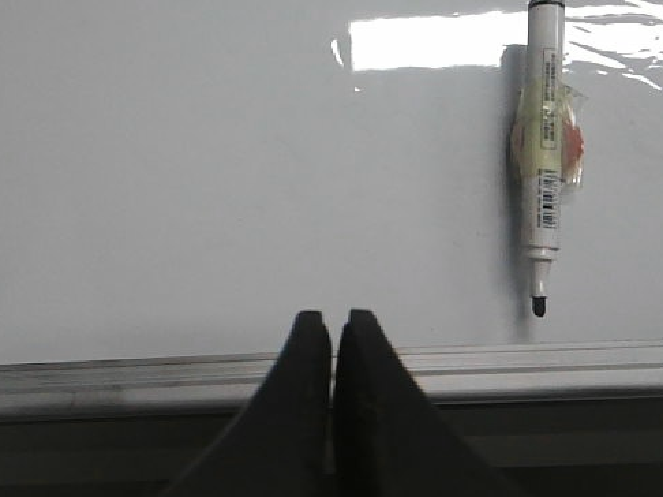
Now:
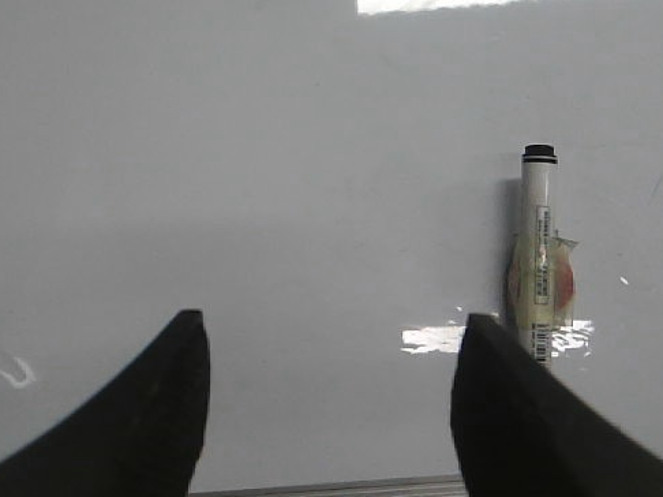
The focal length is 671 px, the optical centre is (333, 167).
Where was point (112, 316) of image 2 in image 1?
[70, 162]
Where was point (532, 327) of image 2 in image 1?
[538, 173]
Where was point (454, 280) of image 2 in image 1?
[452, 141]
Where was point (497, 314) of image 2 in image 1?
[497, 177]
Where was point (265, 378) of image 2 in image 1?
[237, 235]
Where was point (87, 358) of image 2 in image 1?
[38, 205]
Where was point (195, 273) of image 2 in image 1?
[167, 122]
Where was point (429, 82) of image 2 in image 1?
out of view
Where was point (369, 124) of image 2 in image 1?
out of view
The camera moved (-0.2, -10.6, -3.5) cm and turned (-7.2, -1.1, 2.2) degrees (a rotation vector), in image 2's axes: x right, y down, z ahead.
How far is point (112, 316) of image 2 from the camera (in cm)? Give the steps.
In image 1: (70, 162)
Lens distortion: small
Without the rotation = (70, 162) rotated by (7.2, 1.1, -2.2) degrees = (81, 87)
Disparity in y = 87 - 316 = -229 px
Pixels from centre = 87 - 167 = -80 px
Depth = (focal length * move down - pixels from centre * move ahead) / disparity = (671 * (-10.6) - (-80) * (-3.5)) / (-229) = (-7112.6 - 280) / (-229) = -7392.6 / (-229) = 32.3 cm
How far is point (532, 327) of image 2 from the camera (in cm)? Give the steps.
In image 1: (538, 173)
Lens distortion: small
Without the rotation = (538, 173) rotated by (7.2, 1.1, -2.2) degrees = (552, 80)
Disparity in y = 80 - 327 = -247 px
Pixels from centre = 80 - 167 = -87 px
Depth = (focal length * move down - pixels from centre * move ahead) / disparity = (671 * (-10.6) - (-87) * (-3.5)) / (-247) = (-7112.6 - 304.5) / (-247) = -7417.1 / (-247) = 30.0 cm
